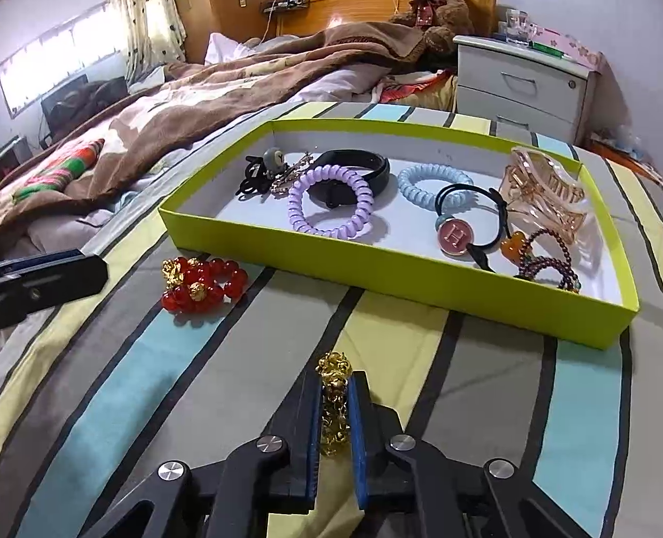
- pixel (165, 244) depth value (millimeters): 215
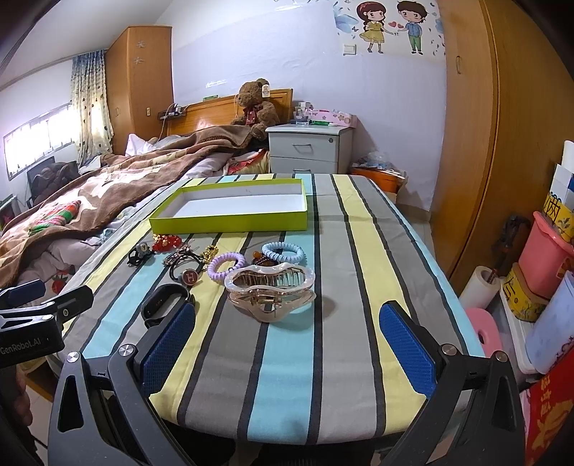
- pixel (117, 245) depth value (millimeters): 329
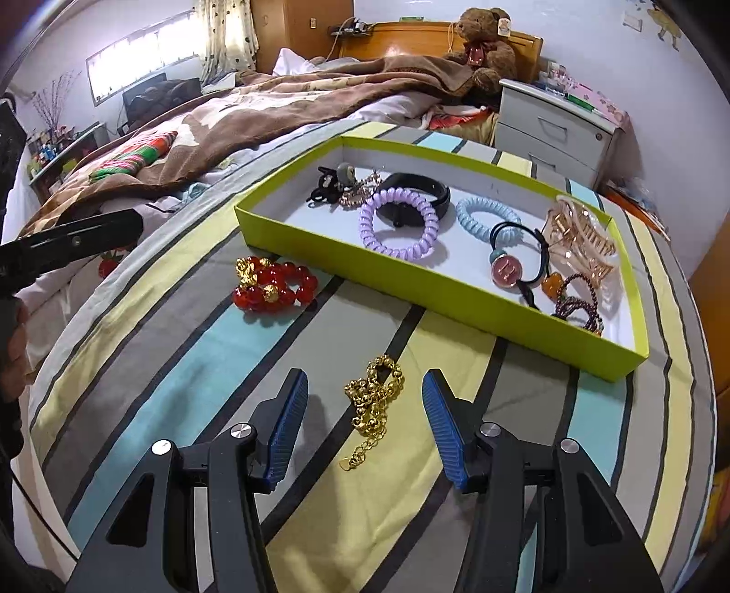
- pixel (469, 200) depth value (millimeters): 210
